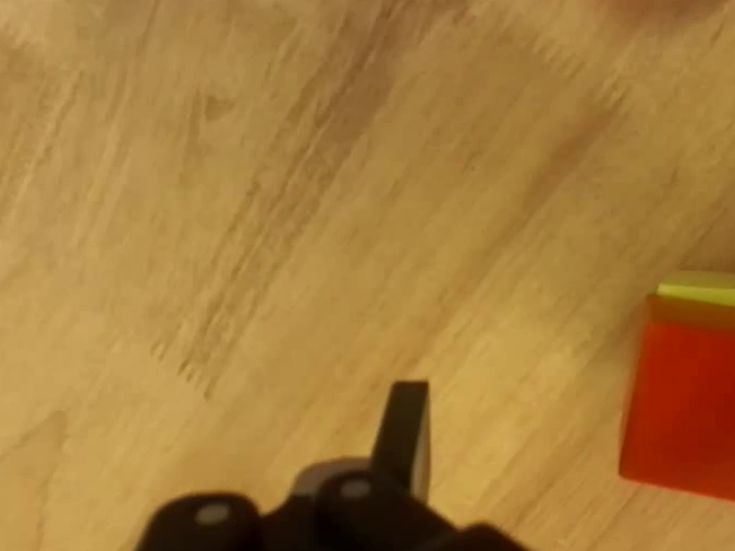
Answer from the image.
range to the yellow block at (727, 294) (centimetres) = 16.3
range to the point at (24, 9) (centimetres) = 23.5
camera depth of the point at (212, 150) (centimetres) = 22.4
